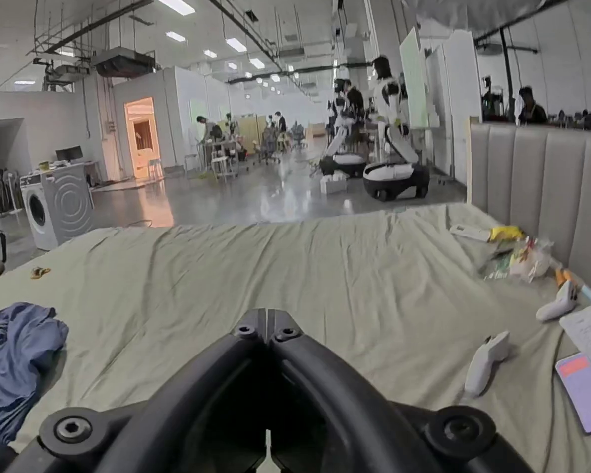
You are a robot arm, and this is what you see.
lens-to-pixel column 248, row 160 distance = 674 centimeters
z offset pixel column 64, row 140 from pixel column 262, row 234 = 463 centimeters
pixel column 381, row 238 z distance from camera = 93 centimeters
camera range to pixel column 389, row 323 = 54 centimeters
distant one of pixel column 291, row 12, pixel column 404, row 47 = pixel column 291, row 12
